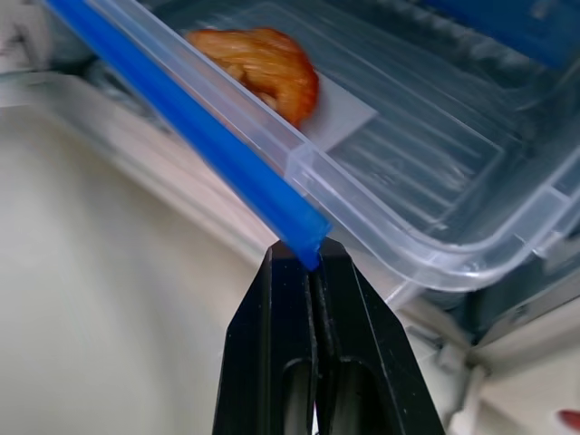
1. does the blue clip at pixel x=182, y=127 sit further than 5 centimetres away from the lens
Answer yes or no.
yes
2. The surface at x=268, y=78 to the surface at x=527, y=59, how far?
~18.3 centimetres
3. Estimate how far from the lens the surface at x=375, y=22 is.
~26.6 centimetres
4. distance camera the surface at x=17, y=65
~17.1 centimetres
